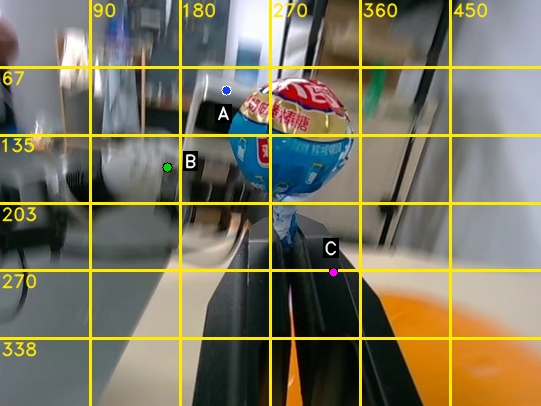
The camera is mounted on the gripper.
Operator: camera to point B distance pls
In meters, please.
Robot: 0.286 m
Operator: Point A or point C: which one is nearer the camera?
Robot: Point C
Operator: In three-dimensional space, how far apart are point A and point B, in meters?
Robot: 0.093 m
